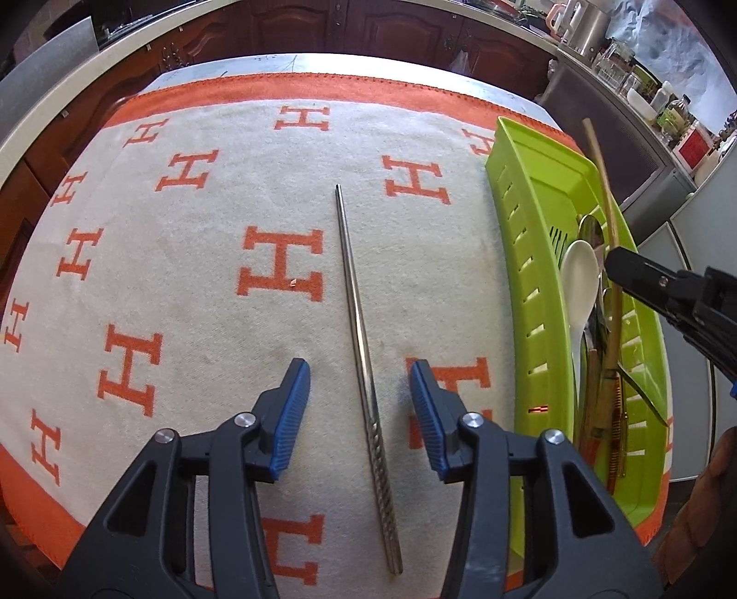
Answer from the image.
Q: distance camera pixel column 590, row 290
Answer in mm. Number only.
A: 144
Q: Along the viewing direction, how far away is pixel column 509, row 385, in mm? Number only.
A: 134
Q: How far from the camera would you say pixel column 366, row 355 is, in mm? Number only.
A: 133
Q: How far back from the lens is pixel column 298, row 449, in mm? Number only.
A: 111
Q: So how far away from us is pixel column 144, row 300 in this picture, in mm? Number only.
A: 129
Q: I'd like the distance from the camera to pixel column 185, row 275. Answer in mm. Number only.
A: 140
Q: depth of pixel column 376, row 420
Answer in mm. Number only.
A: 120
